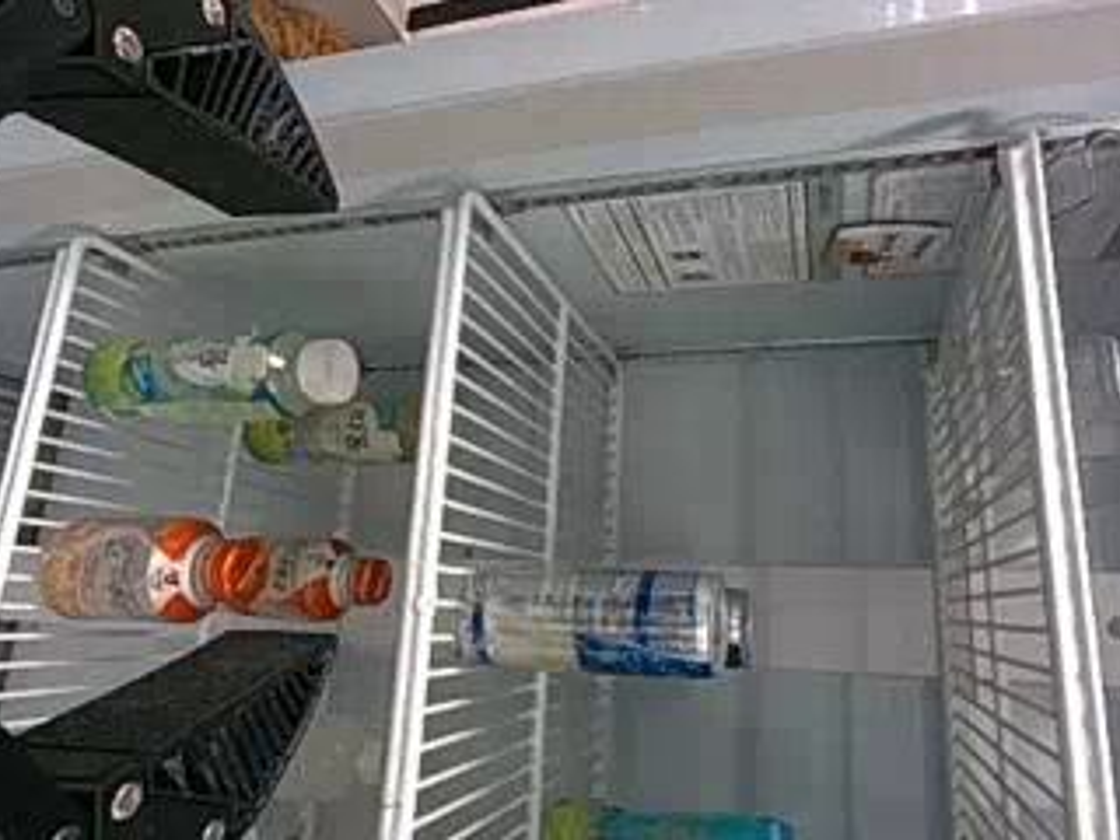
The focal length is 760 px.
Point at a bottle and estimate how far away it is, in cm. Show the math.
Position in the image: (190, 379)
Edge pixels: (85, 384), (358, 374)
Size in the image = √((358 - 85)² + (384 - 374)²) = 273 px
Real size ≈ 18.5 cm
Depth = focal length × real size / size in the image = 760 × 18.5 / 273 = 51.5 cm
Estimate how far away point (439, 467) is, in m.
0.38
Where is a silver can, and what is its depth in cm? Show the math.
Position in the image: (600, 621)
Edge pixels: (463, 624), (726, 624)
Size in the image = 726 - 463 = 263 px
Real size ≈ 13.5 cm
Depth = focal length × real size / size in the image = 760 × 13.5 / 263 = 39.0 cm
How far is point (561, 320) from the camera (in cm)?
56.5
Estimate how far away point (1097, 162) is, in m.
0.39
